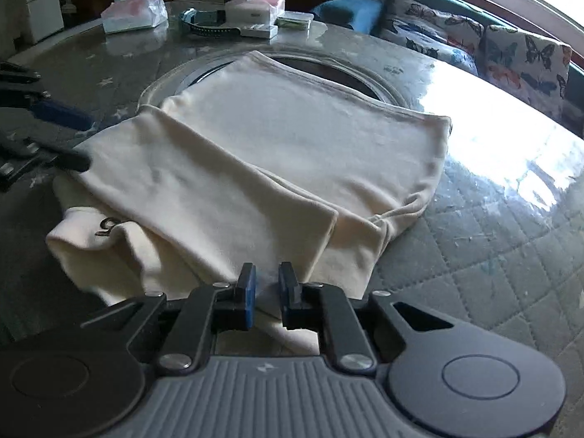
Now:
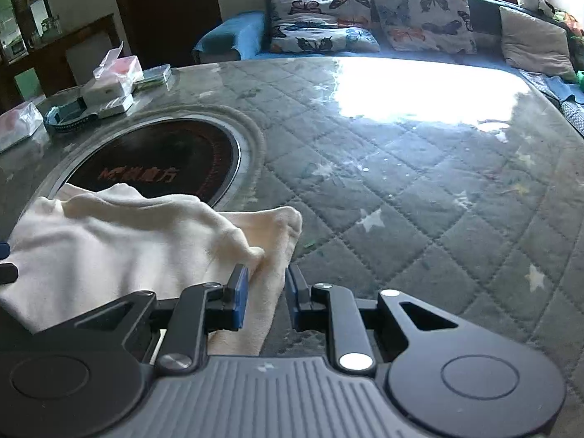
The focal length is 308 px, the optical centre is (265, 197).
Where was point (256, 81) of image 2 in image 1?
[397, 62]
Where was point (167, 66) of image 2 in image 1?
[311, 16]
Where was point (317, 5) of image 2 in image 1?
[434, 15]
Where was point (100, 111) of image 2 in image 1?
[244, 28]
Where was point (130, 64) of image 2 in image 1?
[278, 0]
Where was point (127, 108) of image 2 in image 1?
[271, 36]
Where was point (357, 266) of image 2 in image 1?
[480, 236]
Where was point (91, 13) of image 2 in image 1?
out of view
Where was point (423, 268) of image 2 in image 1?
[520, 256]
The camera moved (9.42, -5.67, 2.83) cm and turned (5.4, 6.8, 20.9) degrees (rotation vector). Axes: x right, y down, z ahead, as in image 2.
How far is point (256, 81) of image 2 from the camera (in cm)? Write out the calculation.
Same point in image 1: (397, 62)
Lens distortion: too large to triangulate
Depth by eye ≈ 46.1 cm
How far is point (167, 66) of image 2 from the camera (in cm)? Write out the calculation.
Same point in image 1: (311, 16)
Lens distortion: too large to triangulate
Depth by eye ≈ 55.0 cm
